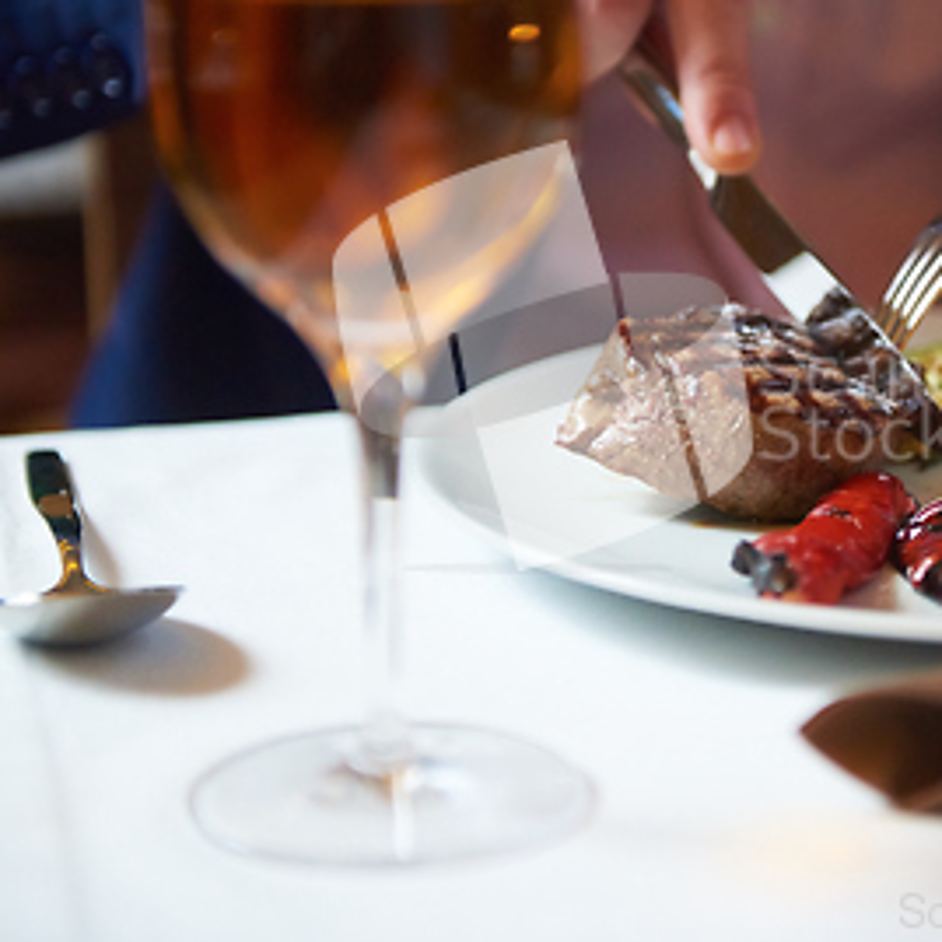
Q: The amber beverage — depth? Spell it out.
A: three hundred seventy-two millimetres
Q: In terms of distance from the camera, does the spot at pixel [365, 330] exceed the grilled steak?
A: no
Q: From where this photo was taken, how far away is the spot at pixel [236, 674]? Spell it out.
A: four hundred fifty-two millimetres
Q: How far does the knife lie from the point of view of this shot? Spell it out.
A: five hundred eighty-eight millimetres
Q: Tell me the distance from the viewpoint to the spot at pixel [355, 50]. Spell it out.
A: three hundred seventy-one millimetres
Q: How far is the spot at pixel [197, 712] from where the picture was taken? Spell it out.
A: four hundred thirty-six millimetres
